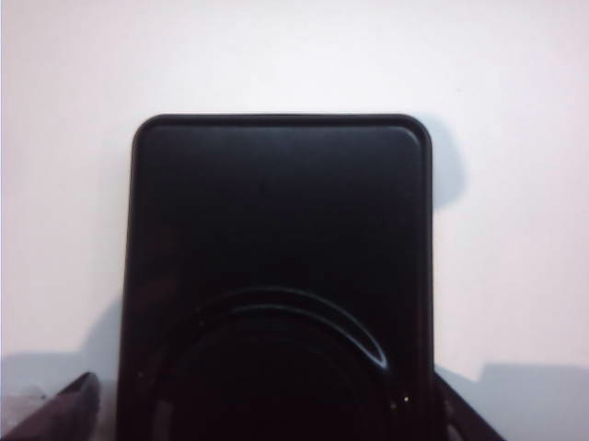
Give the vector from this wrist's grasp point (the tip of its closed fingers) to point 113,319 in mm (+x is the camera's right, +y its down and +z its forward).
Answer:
(-39, -11, 13)

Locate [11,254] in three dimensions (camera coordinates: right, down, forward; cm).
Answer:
(-7.7, 0.9, 11.2)

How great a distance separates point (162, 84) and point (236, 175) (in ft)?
0.137

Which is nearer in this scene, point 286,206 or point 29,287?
point 286,206

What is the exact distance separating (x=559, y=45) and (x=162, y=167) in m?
0.104

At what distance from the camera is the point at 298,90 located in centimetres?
11.1

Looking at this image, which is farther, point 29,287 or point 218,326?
point 29,287

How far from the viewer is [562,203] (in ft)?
0.345

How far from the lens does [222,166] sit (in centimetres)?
9.2

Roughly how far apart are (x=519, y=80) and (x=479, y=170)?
2.6 centimetres

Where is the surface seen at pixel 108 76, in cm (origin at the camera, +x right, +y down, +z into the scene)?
(-5.2, -3.9, 11.5)

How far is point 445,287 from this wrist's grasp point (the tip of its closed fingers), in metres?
0.051

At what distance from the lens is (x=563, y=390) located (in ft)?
0.333

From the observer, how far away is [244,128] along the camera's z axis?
0.094 meters

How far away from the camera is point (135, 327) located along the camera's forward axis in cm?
9.1

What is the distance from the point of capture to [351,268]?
8.7cm

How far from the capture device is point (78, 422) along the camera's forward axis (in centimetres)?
8.0

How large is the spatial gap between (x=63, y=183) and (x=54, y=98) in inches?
0.94

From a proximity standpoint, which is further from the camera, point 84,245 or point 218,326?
point 84,245

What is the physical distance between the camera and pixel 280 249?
0.088 meters

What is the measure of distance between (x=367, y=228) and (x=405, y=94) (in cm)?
4.3

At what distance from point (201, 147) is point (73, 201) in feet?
0.145

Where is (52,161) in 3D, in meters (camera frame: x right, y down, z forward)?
(-0.067, -0.016, 0.113)

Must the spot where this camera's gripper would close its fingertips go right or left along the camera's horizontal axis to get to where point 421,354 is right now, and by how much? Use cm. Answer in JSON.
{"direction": "right", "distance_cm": 3.5}
